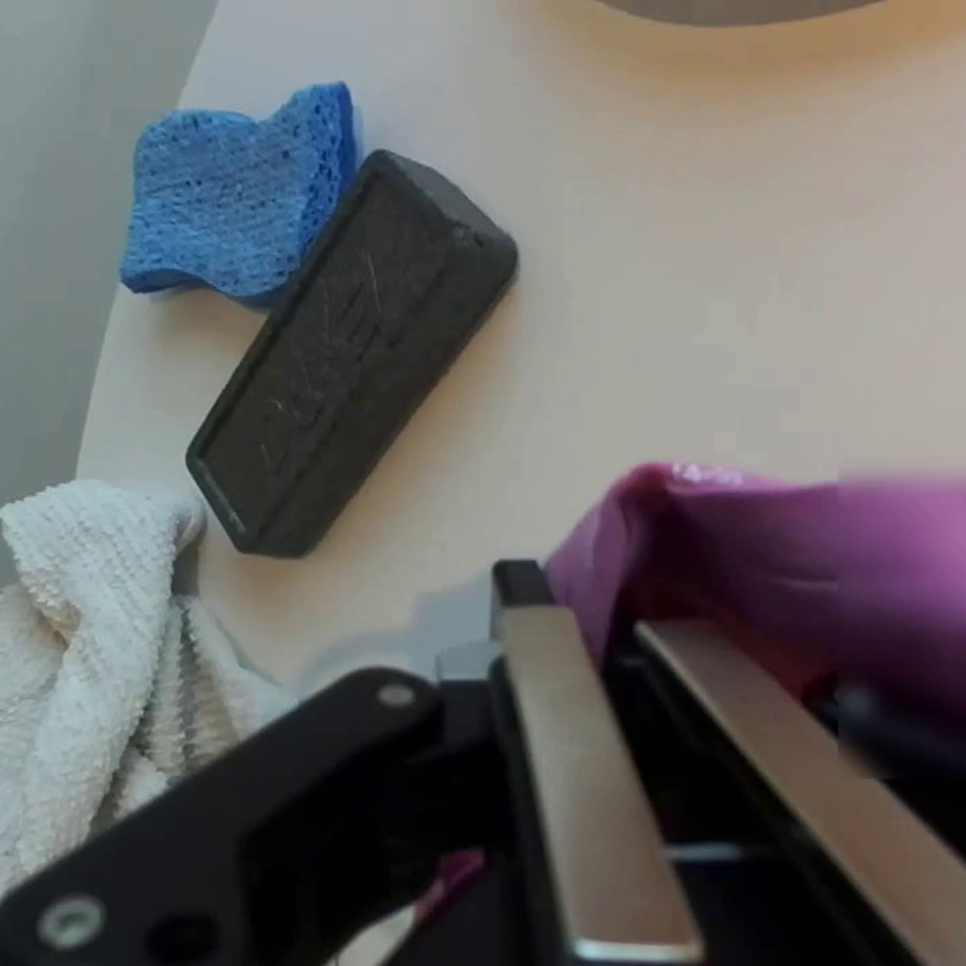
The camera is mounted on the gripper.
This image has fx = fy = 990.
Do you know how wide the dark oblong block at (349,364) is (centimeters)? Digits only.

5.5

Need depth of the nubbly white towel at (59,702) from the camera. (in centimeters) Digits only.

32.2

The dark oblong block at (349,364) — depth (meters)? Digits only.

0.289

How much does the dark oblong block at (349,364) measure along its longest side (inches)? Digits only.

5.1

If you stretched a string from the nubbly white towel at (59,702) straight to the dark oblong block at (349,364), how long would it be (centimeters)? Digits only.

14.6

